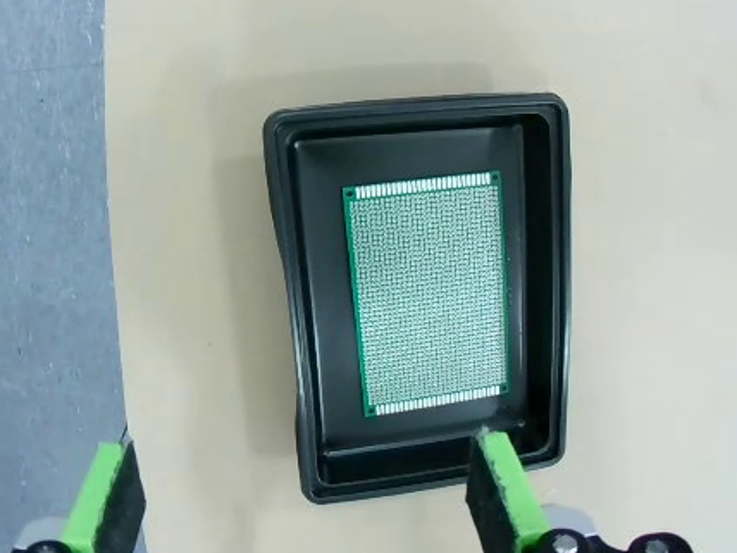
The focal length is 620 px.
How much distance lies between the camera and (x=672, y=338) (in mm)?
349

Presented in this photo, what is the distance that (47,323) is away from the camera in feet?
3.673

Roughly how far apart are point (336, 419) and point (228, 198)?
12.6 centimetres

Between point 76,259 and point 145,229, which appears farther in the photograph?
point 76,259

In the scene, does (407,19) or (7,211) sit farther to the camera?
(7,211)

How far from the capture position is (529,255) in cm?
30.9

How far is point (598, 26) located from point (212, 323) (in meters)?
0.255

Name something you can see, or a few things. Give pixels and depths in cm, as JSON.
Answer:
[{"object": "tray", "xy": [297, 304], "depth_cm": 27.1}]

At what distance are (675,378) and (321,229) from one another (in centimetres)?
24.2

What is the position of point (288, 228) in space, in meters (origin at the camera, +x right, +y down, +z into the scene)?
(-0.034, -0.020, 0.261)

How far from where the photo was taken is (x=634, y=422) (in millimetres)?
357

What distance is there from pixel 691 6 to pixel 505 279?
0.200 m

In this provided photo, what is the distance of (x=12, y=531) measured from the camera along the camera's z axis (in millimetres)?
1211

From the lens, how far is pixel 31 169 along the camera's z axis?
3.442 feet

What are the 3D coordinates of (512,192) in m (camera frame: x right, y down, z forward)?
(0.073, -0.042, 0.305)

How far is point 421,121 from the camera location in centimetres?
26.9

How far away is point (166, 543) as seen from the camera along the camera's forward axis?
0.319 meters

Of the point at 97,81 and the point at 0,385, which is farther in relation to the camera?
the point at 0,385
